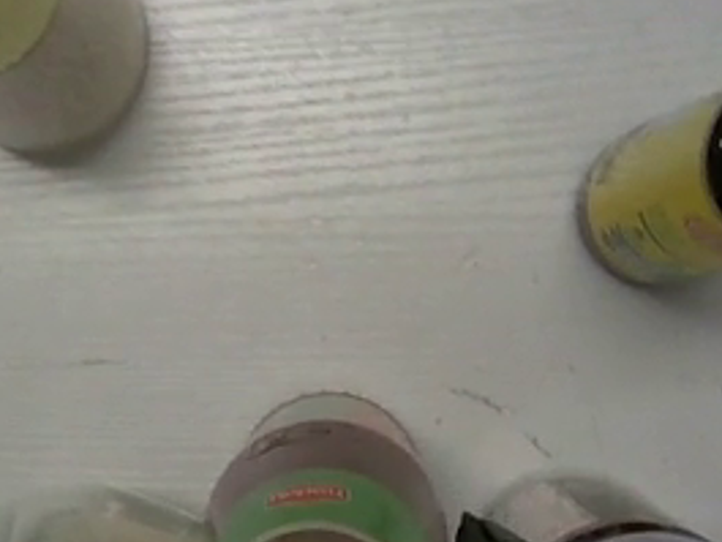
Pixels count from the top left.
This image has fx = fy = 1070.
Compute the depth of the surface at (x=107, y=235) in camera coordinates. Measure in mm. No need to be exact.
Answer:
321 mm.
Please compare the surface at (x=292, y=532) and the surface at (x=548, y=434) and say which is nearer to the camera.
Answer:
The surface at (x=292, y=532).
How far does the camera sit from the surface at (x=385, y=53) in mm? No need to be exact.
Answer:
325 mm.
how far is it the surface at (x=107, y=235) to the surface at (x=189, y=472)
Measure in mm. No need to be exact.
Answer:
76 mm.
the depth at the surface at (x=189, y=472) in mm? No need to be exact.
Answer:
318 mm.
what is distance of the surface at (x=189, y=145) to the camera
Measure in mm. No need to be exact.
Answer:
322 mm.
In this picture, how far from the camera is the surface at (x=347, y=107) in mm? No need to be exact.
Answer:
324 mm.
